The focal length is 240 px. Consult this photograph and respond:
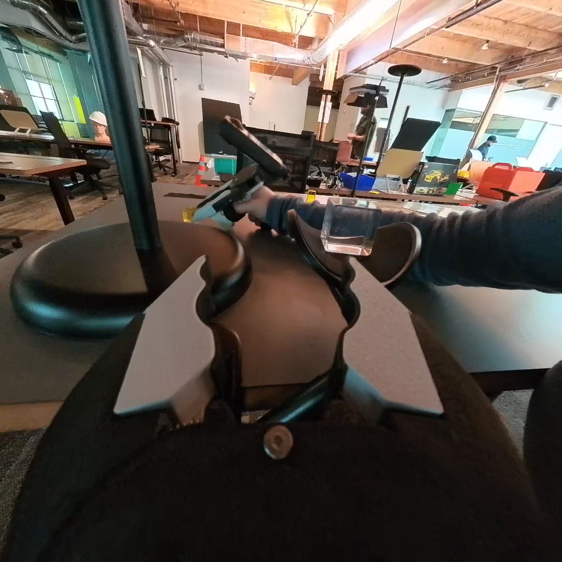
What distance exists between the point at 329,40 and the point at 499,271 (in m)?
6.37

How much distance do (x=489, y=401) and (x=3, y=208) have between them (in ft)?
14.00

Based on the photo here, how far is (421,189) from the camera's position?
2.14 metres

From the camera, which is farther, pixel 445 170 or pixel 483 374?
pixel 445 170

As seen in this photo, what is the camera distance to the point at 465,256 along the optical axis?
28.5 cm

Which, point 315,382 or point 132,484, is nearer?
point 132,484

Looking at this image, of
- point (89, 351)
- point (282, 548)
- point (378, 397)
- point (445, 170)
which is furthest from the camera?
point (445, 170)

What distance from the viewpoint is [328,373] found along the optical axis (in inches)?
5.59

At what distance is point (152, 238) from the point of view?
0.899 ft

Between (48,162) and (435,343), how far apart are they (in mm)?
2807

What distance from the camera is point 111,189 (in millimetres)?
3854

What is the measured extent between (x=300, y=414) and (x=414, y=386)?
0.10 meters

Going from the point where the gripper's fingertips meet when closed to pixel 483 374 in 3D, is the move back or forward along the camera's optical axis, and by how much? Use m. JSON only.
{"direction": "forward", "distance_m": 0.058}

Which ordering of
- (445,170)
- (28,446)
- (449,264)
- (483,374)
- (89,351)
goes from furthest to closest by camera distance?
(445,170)
(28,446)
(449,264)
(483,374)
(89,351)

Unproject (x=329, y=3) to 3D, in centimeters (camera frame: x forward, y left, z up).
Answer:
(425.2, -86.8, 500.1)

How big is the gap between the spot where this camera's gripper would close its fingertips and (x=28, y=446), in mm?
1250

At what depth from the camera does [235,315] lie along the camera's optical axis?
244 millimetres

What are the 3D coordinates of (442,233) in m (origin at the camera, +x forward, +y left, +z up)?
(0.303, -0.207, 0.061)

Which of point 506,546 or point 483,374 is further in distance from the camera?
point 483,374

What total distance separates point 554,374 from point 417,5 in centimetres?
538.5

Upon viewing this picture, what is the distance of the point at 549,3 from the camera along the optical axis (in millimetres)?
3717

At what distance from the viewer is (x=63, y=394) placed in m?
0.16

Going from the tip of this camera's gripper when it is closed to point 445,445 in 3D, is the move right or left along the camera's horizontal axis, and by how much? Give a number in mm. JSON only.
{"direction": "right", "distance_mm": 37}

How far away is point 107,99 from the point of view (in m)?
0.20

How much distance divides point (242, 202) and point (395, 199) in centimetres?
207.0

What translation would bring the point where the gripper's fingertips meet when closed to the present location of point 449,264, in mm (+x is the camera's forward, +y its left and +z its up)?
(146, -212, 6)

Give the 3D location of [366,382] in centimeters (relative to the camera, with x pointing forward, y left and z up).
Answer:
(6.6, -2.4, -2.8)
